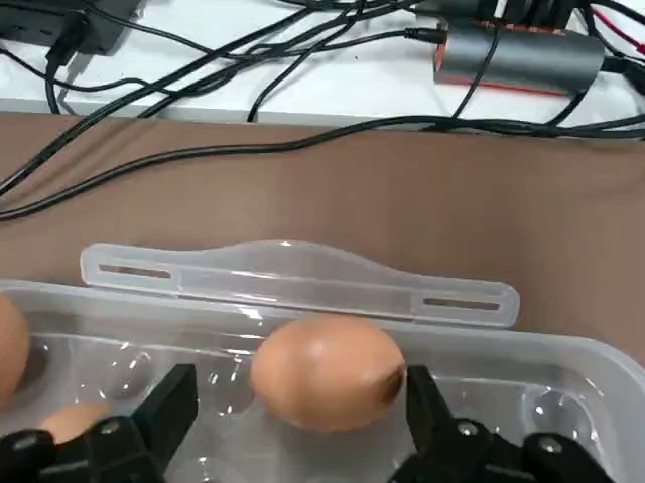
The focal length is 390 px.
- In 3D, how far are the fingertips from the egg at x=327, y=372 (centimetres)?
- About 2.6 cm straight-line.
